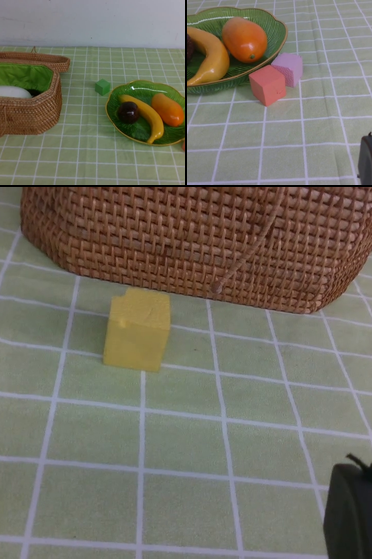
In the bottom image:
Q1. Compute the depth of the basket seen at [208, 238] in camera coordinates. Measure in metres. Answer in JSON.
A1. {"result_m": 0.315}

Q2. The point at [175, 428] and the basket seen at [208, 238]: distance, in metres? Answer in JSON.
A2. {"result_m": 0.134}

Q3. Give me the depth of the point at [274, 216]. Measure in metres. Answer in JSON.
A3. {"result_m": 0.305}

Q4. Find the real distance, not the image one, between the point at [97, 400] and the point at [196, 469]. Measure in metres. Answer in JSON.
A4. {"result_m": 0.067}

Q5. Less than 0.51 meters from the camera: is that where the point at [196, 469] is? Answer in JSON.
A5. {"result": true}

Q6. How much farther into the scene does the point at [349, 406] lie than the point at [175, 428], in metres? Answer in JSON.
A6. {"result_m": 0.065}

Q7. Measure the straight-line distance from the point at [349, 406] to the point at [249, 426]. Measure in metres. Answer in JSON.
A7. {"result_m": 0.089}

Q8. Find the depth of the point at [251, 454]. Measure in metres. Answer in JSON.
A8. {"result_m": 0.267}

